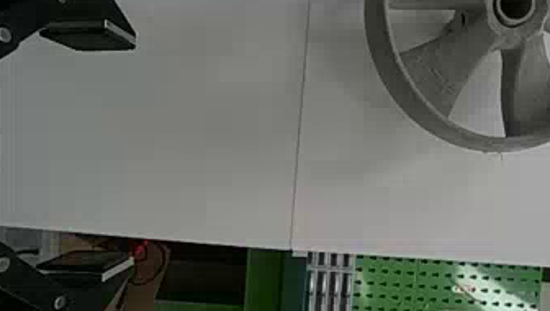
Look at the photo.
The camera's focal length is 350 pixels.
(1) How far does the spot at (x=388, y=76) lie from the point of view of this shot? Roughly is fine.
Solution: 0.34 m
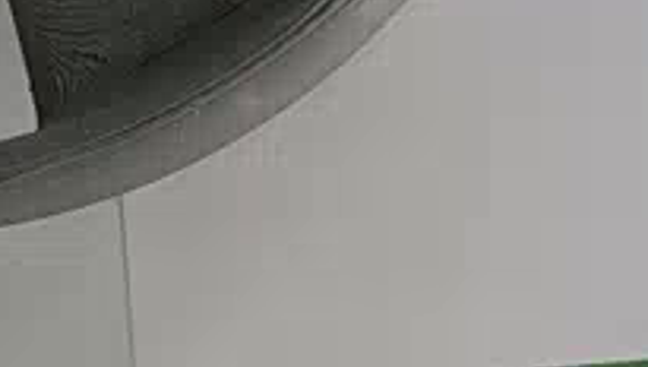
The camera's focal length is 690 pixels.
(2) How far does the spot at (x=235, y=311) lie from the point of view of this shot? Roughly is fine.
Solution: 0.41 m
